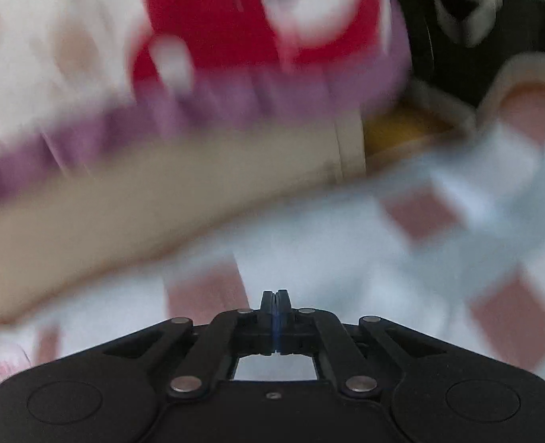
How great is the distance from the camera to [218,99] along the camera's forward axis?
253mm

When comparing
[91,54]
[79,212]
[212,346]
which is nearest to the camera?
[212,346]

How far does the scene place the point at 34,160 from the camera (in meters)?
0.210

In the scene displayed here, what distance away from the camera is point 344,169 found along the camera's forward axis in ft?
1.156

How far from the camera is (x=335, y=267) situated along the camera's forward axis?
25.3 centimetres

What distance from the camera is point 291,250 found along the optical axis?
0.921ft

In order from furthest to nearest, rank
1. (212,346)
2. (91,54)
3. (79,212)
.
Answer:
(79,212) → (91,54) → (212,346)

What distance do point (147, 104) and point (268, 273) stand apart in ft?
0.613

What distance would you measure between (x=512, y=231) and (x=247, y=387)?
0.291 meters

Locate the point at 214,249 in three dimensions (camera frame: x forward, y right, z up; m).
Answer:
(0.306, -0.061, -0.029)

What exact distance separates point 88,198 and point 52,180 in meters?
0.045

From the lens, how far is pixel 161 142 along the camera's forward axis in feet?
0.867

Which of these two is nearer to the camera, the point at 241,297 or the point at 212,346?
the point at 212,346

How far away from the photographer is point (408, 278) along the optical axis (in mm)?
224

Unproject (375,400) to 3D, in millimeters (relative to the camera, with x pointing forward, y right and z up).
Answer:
(51, 22, -37)

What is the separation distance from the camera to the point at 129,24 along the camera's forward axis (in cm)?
18.2

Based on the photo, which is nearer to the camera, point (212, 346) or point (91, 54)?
point (212, 346)

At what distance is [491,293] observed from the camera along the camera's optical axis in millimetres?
188

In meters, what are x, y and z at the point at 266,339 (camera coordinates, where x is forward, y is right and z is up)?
(0.094, -0.002, -0.039)

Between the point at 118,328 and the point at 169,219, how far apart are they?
0.424 ft

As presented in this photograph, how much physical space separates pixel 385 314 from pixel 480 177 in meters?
0.214

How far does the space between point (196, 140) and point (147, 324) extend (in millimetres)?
184

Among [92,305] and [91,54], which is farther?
[92,305]
